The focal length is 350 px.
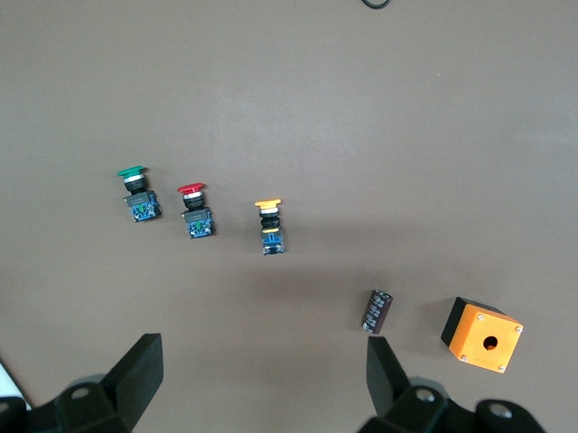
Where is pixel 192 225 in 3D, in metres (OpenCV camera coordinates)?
(-0.145, 0.012, 0.514)

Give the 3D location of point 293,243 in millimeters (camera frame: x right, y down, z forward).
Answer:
(3, 39, 543)

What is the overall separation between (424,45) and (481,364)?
1.541 ft

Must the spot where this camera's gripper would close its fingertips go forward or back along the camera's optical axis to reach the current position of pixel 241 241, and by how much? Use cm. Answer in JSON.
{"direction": "forward", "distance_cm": 38.0}

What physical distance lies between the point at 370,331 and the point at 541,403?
1.078ft

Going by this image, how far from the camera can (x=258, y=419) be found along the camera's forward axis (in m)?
0.587

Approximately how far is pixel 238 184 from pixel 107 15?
305 mm

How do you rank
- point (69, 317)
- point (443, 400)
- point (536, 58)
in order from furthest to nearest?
1. point (69, 317)
2. point (536, 58)
3. point (443, 400)

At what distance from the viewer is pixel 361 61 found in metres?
0.504

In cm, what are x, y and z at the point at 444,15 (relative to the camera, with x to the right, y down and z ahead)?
(22.0, -29.0, 49.5)

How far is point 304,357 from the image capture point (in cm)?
57.0

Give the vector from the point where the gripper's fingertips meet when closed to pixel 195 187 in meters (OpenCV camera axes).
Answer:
(-0.128, -0.104, 0.342)

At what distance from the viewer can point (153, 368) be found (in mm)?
143

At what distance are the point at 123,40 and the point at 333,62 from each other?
1.007 feet

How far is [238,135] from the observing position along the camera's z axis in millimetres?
520

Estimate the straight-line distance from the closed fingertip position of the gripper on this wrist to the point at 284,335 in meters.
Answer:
0.422

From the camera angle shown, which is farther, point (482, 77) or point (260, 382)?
point (260, 382)

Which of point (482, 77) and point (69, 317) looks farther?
point (69, 317)

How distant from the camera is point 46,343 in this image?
1.866 ft

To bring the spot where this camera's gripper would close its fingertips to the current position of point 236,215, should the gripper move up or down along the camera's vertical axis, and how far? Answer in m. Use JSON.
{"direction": "up", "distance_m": 0.064}

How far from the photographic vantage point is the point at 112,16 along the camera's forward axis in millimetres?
498

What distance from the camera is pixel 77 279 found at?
1.817 feet

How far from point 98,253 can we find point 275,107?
1.171ft

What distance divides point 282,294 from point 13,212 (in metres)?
0.438

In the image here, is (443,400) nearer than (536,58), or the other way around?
(443,400)

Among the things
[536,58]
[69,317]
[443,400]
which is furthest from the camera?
[69,317]

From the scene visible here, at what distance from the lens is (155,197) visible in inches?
20.92
